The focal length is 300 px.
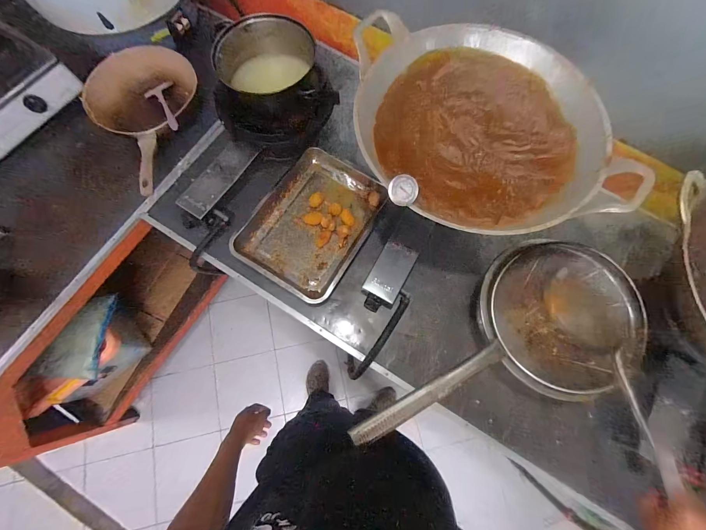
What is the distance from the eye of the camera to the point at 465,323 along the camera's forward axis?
2.454 feet

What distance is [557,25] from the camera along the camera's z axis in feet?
2.632

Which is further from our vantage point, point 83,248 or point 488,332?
point 83,248

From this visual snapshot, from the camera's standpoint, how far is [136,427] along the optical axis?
1335mm

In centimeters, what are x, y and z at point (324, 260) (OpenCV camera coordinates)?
(-7.5, -1.3, 77.9)

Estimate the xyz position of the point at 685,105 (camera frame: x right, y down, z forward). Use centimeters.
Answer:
(83.7, -40.3, 75.0)

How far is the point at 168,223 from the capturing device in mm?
826

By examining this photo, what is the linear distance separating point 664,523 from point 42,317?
1.239m

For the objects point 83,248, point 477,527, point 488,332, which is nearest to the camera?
point 488,332

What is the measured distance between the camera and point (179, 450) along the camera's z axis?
55.45 inches

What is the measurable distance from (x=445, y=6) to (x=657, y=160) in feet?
2.362

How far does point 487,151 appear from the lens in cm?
63.8

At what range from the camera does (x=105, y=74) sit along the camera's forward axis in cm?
83.4

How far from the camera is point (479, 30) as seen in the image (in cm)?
67.1

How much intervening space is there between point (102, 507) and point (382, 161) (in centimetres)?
180.0

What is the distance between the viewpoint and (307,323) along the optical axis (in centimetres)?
74.1

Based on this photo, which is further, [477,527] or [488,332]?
[477,527]

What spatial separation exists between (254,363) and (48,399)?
71.2cm

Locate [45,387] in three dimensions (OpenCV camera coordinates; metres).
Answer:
(-0.951, 0.379, 0.924)

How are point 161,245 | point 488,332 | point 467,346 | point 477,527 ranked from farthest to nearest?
point 477,527, point 161,245, point 467,346, point 488,332

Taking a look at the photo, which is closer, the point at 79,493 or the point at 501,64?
the point at 501,64

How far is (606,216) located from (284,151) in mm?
903

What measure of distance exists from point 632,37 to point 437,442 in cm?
164.8
